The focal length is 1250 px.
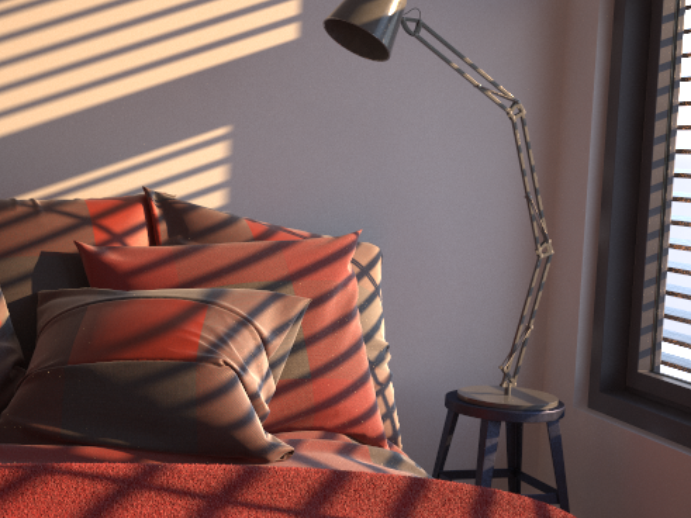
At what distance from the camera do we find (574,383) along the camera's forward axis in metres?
3.90

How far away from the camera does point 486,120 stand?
3.92 metres

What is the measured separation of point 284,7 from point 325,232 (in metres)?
0.68

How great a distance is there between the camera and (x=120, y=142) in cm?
354

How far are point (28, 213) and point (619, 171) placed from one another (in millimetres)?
1762

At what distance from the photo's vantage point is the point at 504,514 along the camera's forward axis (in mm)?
2152

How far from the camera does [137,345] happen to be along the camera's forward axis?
2611mm

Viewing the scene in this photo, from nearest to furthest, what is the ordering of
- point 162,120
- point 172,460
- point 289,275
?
point 172,460 → point 289,275 → point 162,120

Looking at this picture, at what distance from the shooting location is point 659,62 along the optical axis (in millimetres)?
3736

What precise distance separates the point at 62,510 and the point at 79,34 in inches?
75.9

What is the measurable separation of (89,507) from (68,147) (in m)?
1.80

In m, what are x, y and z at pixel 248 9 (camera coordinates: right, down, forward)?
(-0.29, -0.73, 3.63)

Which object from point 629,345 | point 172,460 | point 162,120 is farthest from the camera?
point 629,345

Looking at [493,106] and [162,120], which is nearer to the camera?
[162,120]

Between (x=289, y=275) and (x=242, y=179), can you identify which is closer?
(x=289, y=275)

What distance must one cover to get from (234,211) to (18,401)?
1.23 meters

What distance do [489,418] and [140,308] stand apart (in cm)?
114

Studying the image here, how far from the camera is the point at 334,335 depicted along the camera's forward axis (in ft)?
9.94

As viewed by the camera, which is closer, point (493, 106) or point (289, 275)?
point (289, 275)

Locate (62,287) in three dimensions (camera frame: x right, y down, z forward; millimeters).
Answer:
(-709, 73, 3083)

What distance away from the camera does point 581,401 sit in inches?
154

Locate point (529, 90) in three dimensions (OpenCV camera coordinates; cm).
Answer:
(58, -53, 396)

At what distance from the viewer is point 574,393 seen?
3.90 meters
